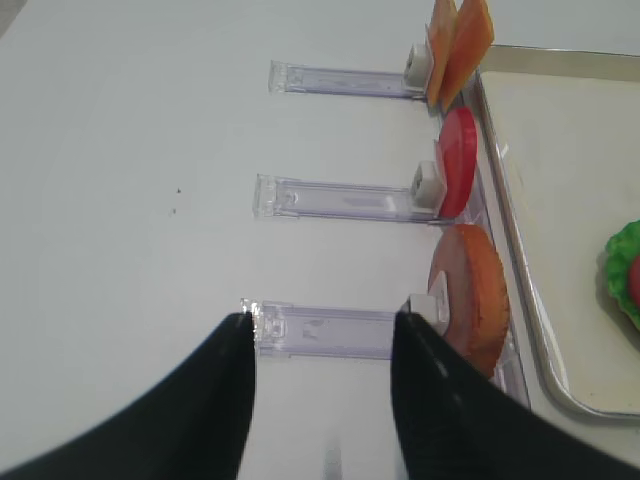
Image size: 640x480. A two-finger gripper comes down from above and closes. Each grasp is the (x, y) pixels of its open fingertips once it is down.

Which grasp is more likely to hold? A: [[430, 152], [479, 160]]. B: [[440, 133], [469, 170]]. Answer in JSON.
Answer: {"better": "A", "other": "too_narrow"}

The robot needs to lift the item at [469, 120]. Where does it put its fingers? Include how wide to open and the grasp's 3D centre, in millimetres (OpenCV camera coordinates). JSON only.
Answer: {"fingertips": [[416, 153], [494, 162]], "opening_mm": 58, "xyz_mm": [100, -44, 365]}

